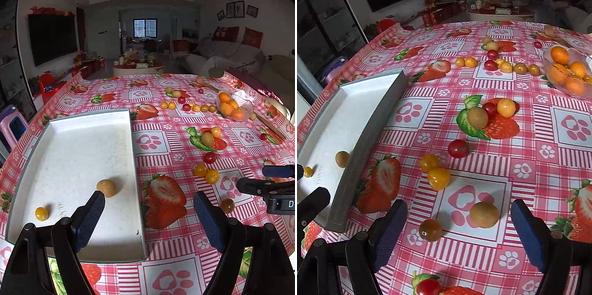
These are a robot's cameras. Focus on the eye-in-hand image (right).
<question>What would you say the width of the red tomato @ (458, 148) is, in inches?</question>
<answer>1.0</answer>
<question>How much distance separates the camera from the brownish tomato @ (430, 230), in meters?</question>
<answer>0.140</answer>
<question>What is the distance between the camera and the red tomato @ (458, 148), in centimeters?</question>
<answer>17.7</answer>
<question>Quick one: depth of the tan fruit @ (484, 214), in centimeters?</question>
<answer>13.5</answer>
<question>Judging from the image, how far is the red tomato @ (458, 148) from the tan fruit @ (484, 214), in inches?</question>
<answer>3.0</answer>
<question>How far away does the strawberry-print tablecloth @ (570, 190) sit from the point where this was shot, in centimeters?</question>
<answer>14.7</answer>
